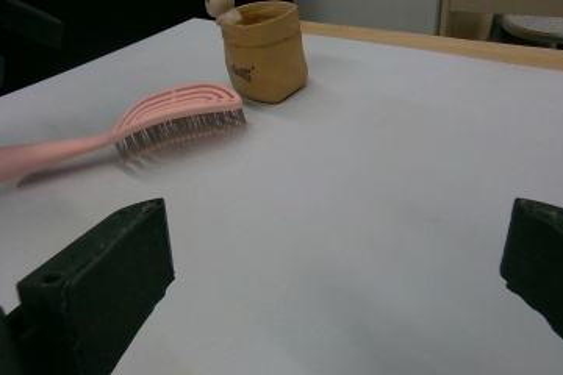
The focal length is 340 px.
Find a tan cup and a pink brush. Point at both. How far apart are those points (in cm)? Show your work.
Tan cup: pixel (265, 55), depth ≈ 30.6 cm
Pink brush: pixel (196, 111), depth ≈ 29.1 cm
Gap across the image ≈ 7.9 cm
Depth gap = 30.6 − 29.1 = 1.5 cm
Straight-line distance = √(gap across the image² + depth gap²) = √(7.9² + 1.5²) = 8.0 cm
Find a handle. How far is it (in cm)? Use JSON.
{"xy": [11, 161], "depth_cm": 28.0}
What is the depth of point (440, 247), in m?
0.19
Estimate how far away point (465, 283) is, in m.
0.17
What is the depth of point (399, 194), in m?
0.22
